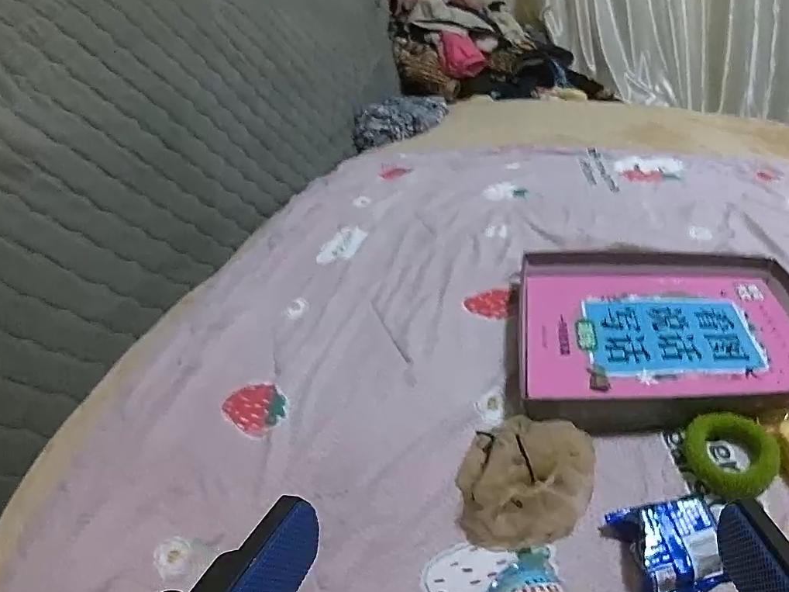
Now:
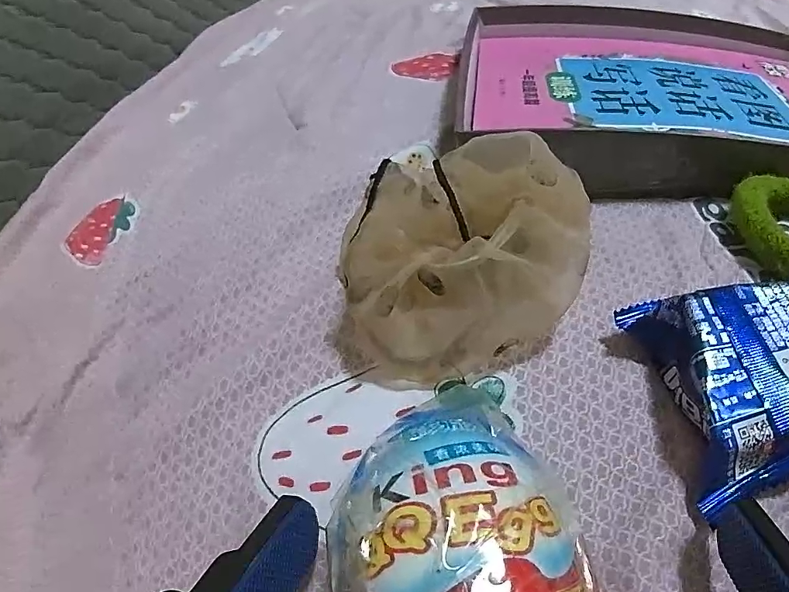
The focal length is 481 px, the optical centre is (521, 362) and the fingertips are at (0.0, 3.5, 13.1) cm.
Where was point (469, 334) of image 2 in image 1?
[532, 525]
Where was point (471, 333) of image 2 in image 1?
[534, 525]
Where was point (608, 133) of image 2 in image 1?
[612, 398]
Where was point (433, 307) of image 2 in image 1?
[515, 513]
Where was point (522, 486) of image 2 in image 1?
out of view
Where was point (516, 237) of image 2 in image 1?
[557, 479]
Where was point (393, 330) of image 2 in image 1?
[495, 523]
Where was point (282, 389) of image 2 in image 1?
[433, 548]
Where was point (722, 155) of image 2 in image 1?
[682, 402]
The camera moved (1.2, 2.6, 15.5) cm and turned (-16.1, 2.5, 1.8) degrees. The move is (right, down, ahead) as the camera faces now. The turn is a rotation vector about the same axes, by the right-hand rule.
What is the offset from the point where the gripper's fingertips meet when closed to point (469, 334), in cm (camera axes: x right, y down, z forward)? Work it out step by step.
Same point in image 1: (532, 525)
Lens distortion: too large to triangulate
Estimated depth ≈ 14.0 cm
Right of the camera = (x - centre x) · depth / focal length = (469 - 521) · 14.0 / 481 = -1.5 cm
Down from the camera = (y - centre y) · depth / focal length = (334 - 362) · 14.0 / 481 = -0.8 cm
Offset = (right, down, depth) - fingertips = (-1.5, -0.8, 14.0) - (0.0, 3.5, 13.1) = (-1.5, -4.3, 0.9) cm
Between the fingers? no
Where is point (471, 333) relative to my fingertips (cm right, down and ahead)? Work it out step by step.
Same point in image 1: (534, 525)
Lens distortion: too large to triangulate
Estimated depth ≈ 14.0 cm
Right of the camera = (x - centre x) · depth / focal length = (471 - 521) · 14.0 / 481 = -1.5 cm
Down from the camera = (y - centre y) · depth / focal length = (333 - 362) · 14.0 / 481 = -0.8 cm
Offset = (right, down, depth) - fingertips = (-1.5, -0.8, 14.0) - (0.0, 3.5, 13.1) = (-1.5, -4.3, 0.9) cm
Between the fingers? no
